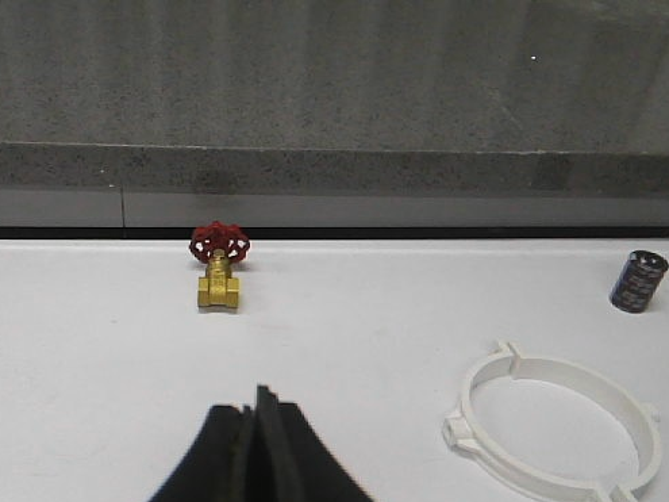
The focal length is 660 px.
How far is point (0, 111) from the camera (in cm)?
59.9
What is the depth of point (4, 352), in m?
0.493
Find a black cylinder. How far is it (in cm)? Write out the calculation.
Location: (645, 269)
Edge pixels: (624, 310), (652, 254)
Size in the image = √((652 − 624)² + (310 − 254)²) = 63 px
Physical size ≈ 5.2 cm
Distance = focal length × physical size ÷ size in the image = 660 × 5.2 ÷ 63 = 54.5 cm
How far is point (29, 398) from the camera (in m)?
0.458
